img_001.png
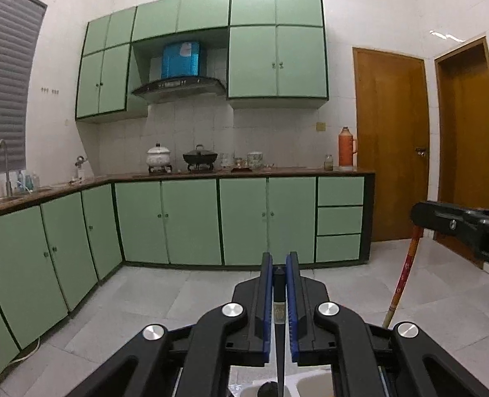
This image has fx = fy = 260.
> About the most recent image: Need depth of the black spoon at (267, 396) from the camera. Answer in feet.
approximately 0.9 feet
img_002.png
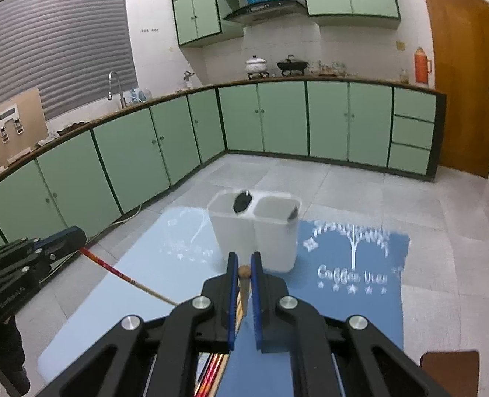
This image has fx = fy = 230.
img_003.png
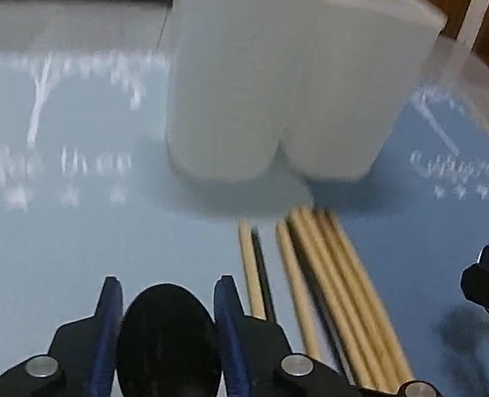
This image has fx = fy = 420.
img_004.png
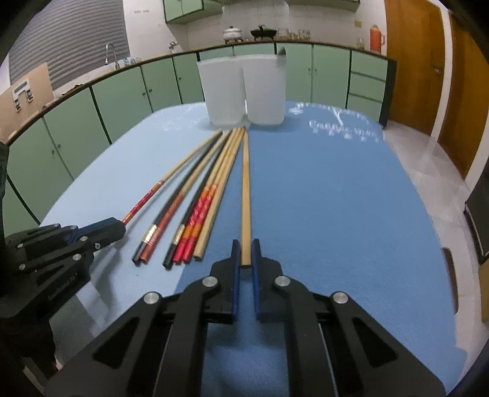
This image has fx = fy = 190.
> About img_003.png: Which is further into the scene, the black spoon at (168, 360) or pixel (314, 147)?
pixel (314, 147)
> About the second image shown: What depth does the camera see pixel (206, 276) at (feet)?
approximately 1.3 feet
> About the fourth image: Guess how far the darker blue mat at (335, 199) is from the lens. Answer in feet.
approximately 0.6 feet
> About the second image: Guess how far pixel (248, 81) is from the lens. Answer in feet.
approximately 6.4 feet
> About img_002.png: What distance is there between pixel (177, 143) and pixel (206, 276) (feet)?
approximately 5.4 feet
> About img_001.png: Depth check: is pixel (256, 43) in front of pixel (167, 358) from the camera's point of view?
no
